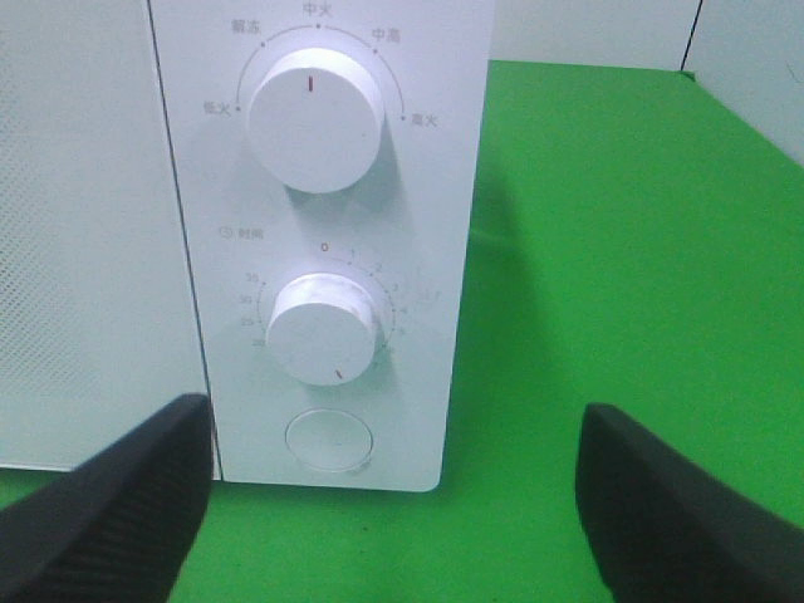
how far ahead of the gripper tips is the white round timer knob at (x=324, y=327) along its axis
The white round timer knob at (x=324, y=327) is 8.4cm ahead.

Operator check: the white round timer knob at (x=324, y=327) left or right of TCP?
The answer is left.

